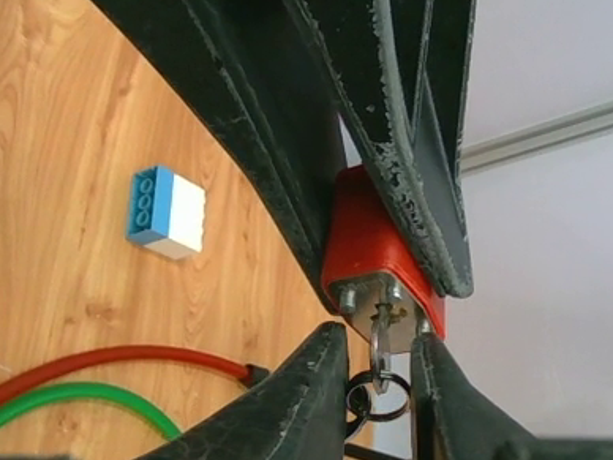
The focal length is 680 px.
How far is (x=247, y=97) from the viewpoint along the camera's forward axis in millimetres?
127

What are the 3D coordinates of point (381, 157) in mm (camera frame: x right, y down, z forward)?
(14, -13, 124)

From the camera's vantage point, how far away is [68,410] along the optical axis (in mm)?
516

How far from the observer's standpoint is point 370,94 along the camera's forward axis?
0.388 ft

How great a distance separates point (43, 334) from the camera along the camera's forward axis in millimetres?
517

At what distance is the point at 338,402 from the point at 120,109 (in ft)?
1.83

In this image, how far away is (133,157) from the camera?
636 mm

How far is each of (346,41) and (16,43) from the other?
1.705 feet

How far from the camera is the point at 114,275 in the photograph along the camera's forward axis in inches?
23.03

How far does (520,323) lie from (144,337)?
1.521ft

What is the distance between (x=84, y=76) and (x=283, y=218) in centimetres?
52.6

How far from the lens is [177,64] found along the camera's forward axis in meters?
0.12

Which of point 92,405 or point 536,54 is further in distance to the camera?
point 536,54

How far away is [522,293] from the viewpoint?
0.84 metres

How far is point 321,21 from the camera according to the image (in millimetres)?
113

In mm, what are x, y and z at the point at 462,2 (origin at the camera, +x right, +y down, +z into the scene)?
(36, -52, 153)

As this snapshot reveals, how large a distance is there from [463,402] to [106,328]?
504mm

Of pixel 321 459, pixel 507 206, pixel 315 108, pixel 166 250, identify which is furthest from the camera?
pixel 507 206

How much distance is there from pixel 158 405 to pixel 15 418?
5.02 inches

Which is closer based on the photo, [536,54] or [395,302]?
[395,302]

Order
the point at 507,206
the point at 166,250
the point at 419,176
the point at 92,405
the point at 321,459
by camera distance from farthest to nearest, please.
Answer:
1. the point at 507,206
2. the point at 166,250
3. the point at 92,405
4. the point at 419,176
5. the point at 321,459

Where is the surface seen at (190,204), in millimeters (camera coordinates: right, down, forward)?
(-102, -22, 636)

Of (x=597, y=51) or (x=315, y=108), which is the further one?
(x=597, y=51)
